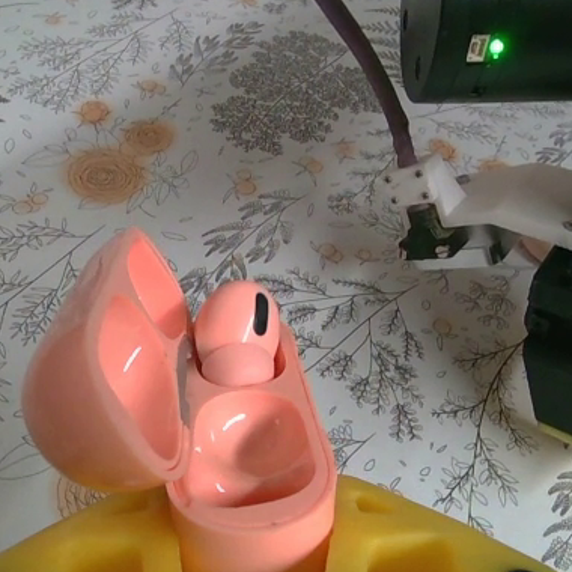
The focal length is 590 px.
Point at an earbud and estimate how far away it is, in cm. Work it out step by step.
Location: (235, 324)
Edge pixels: (194, 334), (279, 334)
Apparent size = 279 - 194 = 85 px
Real size ≈ 1.4 cm
Distance from the camera = focal length × real size / apparent size = 590 × 1.4 / 85 = 9.7 cm
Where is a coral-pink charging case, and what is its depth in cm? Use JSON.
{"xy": [122, 410], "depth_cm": 6.1}
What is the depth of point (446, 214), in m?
0.230
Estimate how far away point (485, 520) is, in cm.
23.3
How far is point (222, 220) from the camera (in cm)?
31.3
